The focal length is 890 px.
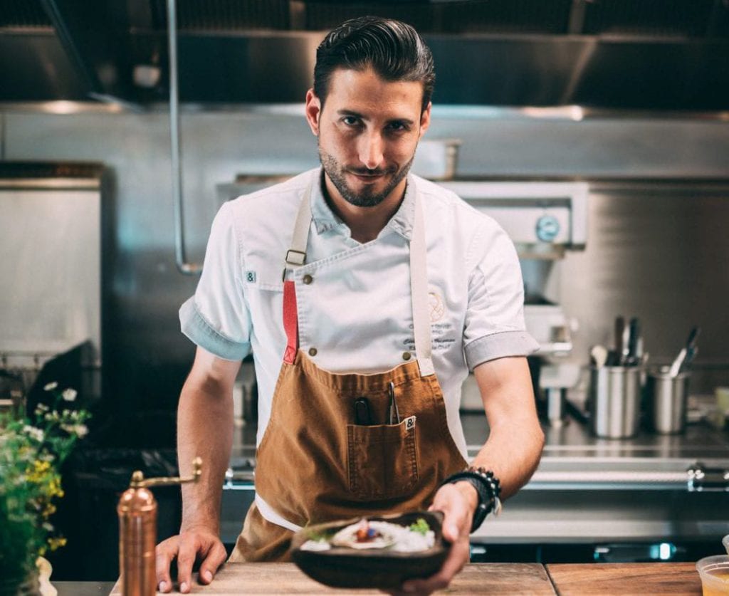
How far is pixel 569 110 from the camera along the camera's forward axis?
3541mm

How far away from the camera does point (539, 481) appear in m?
2.79

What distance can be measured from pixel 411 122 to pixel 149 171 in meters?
2.12

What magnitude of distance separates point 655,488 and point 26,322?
2.46 metres

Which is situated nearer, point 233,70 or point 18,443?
point 18,443

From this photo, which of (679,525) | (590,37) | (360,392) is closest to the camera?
(360,392)

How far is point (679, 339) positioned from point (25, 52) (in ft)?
9.32

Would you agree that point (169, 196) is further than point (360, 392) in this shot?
Yes

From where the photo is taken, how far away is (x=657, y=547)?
2.85 metres

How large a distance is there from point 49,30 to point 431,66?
2.12m

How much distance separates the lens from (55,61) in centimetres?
344

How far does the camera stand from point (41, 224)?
3543mm

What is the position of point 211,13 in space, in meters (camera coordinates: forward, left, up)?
(3.34, 0.58, 1.07)

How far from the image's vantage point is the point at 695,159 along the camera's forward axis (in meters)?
3.67

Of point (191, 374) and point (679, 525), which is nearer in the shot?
point (191, 374)

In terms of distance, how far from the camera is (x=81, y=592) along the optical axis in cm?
164

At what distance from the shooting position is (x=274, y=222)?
203 centimetres

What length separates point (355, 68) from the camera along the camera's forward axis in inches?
68.1

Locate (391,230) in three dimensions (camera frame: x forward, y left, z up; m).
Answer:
(1.97, -0.06, 0.15)

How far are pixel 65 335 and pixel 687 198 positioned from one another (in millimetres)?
2590

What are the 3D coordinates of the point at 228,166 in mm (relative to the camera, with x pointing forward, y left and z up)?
(3645, 556, 540)

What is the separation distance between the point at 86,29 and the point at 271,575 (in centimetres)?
231

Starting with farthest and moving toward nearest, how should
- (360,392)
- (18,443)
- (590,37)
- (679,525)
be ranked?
(590,37), (679,525), (360,392), (18,443)
